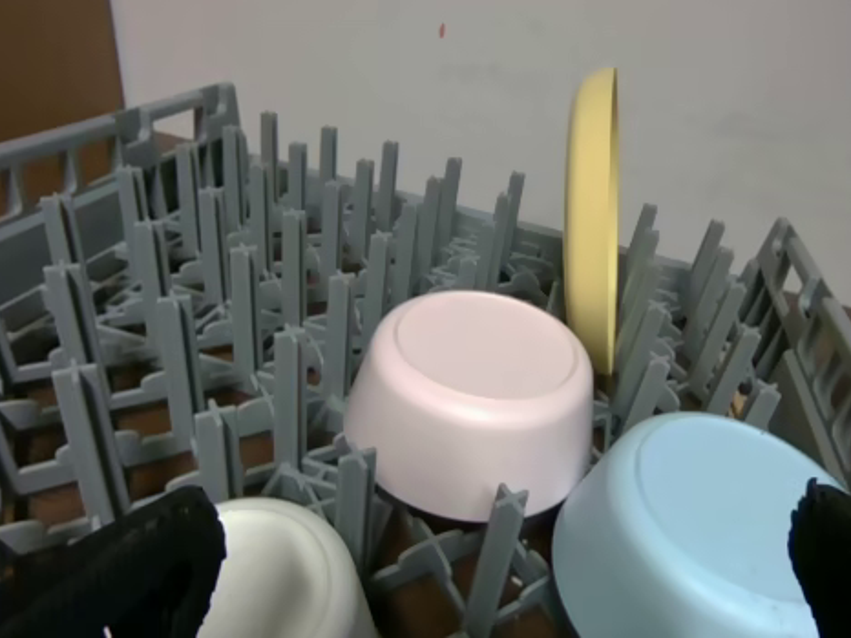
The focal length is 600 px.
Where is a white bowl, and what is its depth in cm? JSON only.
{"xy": [468, 401], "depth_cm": 22.8}
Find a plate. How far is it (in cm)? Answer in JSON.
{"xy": [590, 200], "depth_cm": 28.2}
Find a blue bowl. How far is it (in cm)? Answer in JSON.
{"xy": [687, 518], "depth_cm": 19.4}
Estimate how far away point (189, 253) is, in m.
0.427
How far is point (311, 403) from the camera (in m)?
0.316
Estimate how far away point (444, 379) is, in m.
0.235
